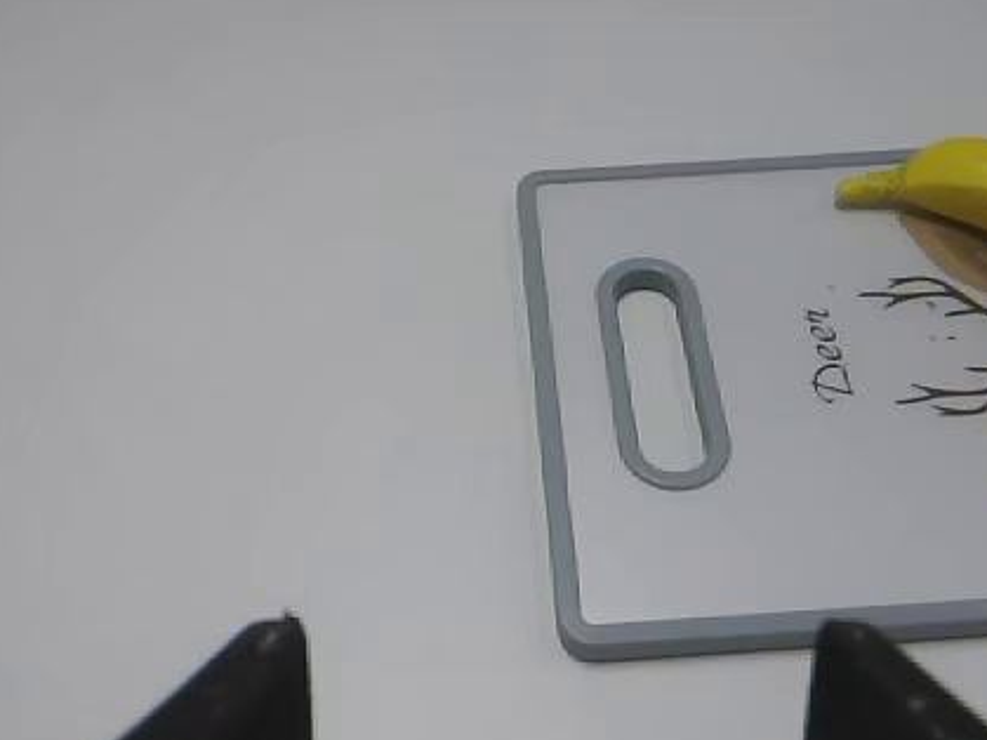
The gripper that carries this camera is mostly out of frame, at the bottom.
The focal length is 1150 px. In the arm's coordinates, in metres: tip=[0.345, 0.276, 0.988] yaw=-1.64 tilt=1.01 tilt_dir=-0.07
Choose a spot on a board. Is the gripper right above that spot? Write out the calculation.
Board: at (719, 555)
Where the gripper would land: below the picture
Error right in the picture ≈ 0.058 m
Error up in the picture ≈ 0.147 m
Picture right, in the arm's axes = (cos(yaw), sin(yaw)) = (cos(-1.64), sin(-1.64)) = (-0.069, -0.998)
Picture up, in the arm's axes = (-sin(yaw), cos(yaw)) = (0.998, -0.069)
Move = error right * picture right + error up * picture up = 0.058 * (-0.069, -0.998) + 0.147 * (0.998, -0.069) = (0.143, -0.068) m
Target = tip + move = (0.345, 0.276) + (0.143, -0.068) = (0.488, 0.208) m
Length of the move = sqrt(0.143^2 + (-0.068)^2) = 0.158 m
Lined up (within 0.02 m)? 0.158 >= 0.02, so no
